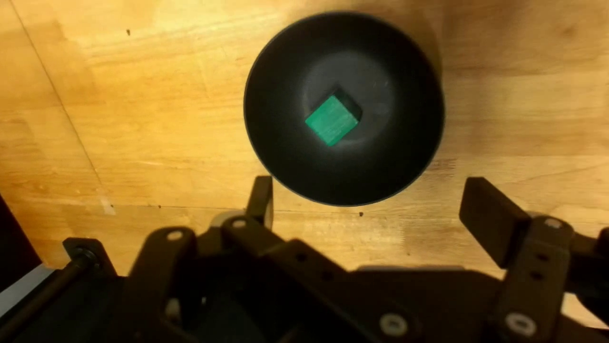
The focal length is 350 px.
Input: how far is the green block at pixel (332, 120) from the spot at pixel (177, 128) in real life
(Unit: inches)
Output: 8.0 in
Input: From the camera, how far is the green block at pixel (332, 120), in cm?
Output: 34.3 cm
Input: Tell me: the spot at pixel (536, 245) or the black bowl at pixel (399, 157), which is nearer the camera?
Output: the spot at pixel (536, 245)
